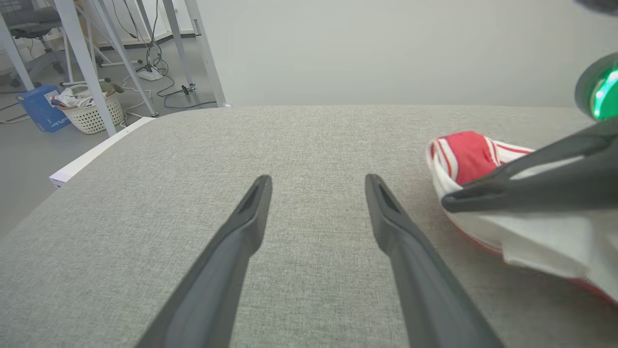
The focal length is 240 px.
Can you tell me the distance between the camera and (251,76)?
1.954 ft

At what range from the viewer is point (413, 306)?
2.34 inches

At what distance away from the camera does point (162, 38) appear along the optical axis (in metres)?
2.365

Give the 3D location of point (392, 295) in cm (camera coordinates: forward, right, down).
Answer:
(14.3, 5.1, 7.9)

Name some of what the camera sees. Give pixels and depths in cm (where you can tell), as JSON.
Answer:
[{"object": "blue box", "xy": [38, 108]}, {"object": "white basket", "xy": [89, 113], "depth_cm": 102.5}]

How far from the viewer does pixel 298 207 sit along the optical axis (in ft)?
0.653

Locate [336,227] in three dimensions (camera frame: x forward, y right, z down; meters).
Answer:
(0.181, 0.022, 0.047)

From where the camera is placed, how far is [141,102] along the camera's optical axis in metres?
1.308

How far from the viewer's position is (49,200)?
0.249 metres

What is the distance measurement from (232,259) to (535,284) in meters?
0.183

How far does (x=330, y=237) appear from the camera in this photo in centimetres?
17.5

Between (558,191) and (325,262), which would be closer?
(558,191)

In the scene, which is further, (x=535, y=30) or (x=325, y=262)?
(x=535, y=30)

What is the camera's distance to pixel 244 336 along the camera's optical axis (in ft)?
0.438

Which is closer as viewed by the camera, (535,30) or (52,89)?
(535,30)

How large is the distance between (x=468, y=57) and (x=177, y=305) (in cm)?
62.1

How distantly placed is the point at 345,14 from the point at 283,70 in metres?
0.185

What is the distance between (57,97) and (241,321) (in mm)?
1440
